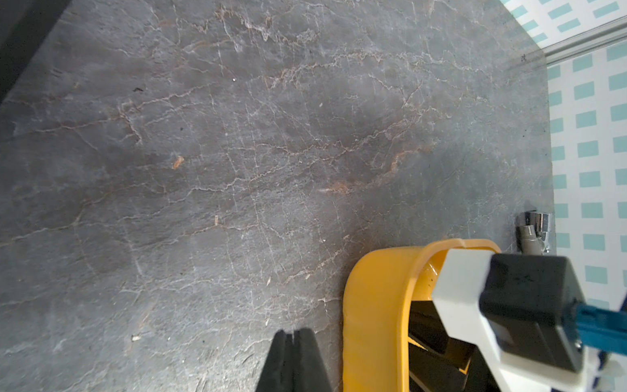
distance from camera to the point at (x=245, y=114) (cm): 18
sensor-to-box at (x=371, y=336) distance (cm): 19
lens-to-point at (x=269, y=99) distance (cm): 19
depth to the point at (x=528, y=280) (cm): 12
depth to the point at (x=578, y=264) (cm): 62
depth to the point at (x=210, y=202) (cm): 16
